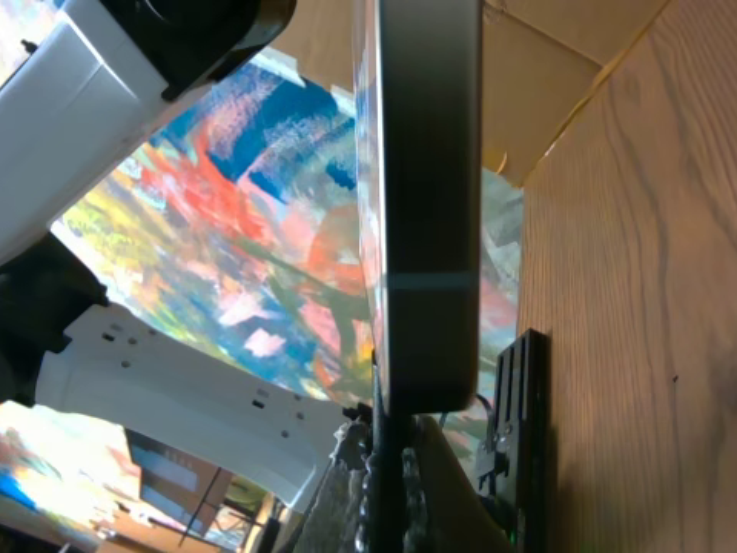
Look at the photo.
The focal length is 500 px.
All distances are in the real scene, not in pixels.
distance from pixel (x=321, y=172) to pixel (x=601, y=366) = 0.640 meters
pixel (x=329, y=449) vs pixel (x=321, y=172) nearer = Pixel (x=329, y=449)
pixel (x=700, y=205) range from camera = 0.364 meters
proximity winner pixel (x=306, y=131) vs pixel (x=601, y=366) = Pixel (x=601, y=366)
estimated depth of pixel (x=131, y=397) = 0.319 meters
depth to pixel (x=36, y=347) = 0.311 meters
